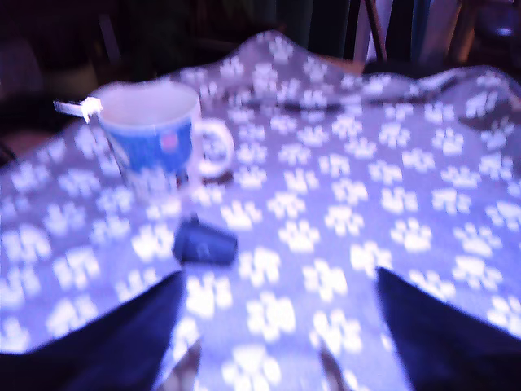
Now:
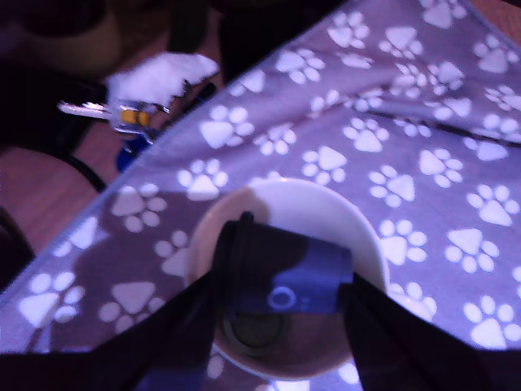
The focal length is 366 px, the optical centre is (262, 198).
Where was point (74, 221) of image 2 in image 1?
[52, 143]
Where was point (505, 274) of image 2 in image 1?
[314, 160]
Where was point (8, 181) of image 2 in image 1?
[18, 144]
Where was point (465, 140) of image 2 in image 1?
[301, 111]
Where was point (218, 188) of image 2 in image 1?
hidden
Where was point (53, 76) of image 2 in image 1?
[53, 97]
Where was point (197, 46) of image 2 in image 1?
hidden
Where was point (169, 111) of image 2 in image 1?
hidden
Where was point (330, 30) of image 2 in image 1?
[219, 66]
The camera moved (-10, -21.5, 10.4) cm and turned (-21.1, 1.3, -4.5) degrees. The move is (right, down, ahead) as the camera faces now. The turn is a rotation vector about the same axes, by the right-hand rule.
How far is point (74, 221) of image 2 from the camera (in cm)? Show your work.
Same point in image 1: (52, 143)
Lens distortion: small
Corrected for the turn = (52, 143) rotated by (21.1, -1.3, 4.5) degrees = (20, -33)
Disparity in y = -33 - 221 = -254 px
Pixels from centre = -33 - 198 = -231 px
Depth = (focal length · move down - pixels from centre · move ahead) / disparity = (366 · (-21.5) - (-231) · 10.4) / (-254) = (-7869 - (-2402.4)) / (-254) = -5466.6 / (-254) = 21.5 cm
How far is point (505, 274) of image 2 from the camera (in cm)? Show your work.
Same point in image 1: (314, 160)
Lens distortion: small
Corrected for the turn = (314, 160) rotated by (21.1, -1.3, 4.5) degrees = (320, 16)
Disparity in y = 16 - 274 = -258 px
Pixels from centre = 16 - 198 = -182 px
Depth = (focal length · move down - pixels from centre · move ahead) / disparity = (366 · (-21.5) - (-182) · 10.4) / (-258) = (-7869 - (-1892.8)) / (-258) = -5976.2 / (-258) = 23.2 cm
